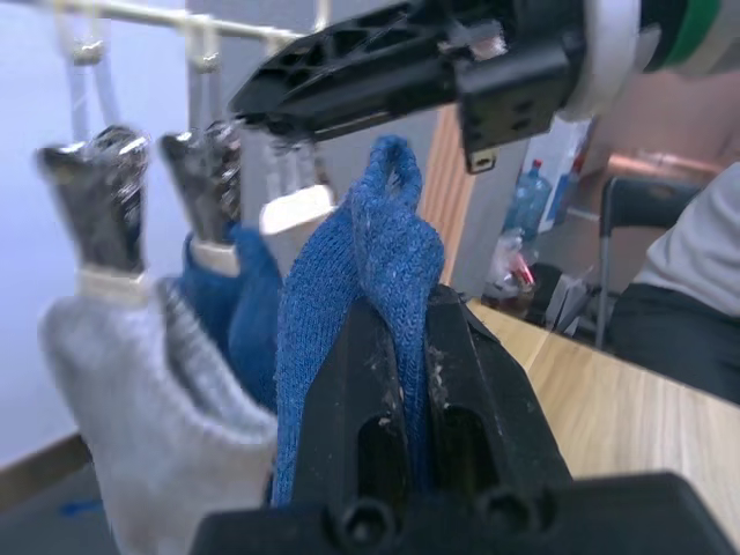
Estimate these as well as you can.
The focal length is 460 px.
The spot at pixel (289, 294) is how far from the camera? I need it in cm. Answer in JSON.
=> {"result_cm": 10.4}
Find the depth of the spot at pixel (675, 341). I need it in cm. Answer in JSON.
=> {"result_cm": 85.7}
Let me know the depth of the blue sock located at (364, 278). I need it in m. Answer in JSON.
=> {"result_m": 0.089}
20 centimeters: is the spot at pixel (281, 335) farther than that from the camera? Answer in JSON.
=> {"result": false}
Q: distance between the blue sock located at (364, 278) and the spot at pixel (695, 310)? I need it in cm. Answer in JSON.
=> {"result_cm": 103.1}
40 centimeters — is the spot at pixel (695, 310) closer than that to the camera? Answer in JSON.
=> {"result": false}
